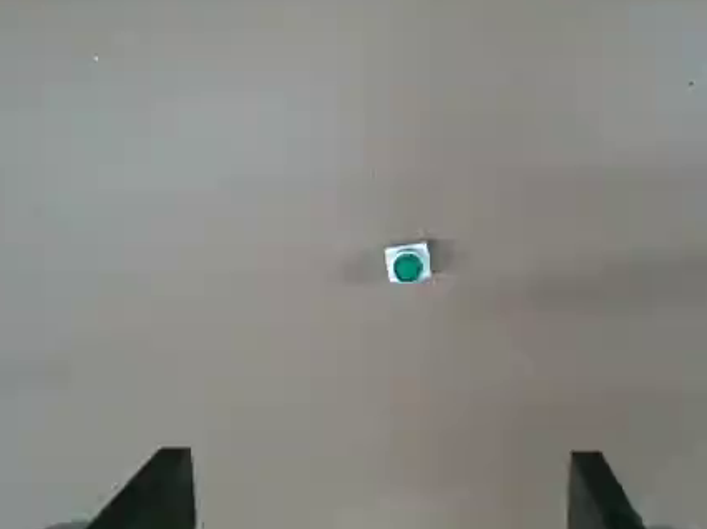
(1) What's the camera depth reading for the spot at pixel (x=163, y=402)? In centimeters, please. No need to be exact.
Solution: About 65 cm.
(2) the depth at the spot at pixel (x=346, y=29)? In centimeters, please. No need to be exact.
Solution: About 58 cm.
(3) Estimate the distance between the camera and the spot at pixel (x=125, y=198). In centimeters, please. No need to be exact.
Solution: About 62 cm.
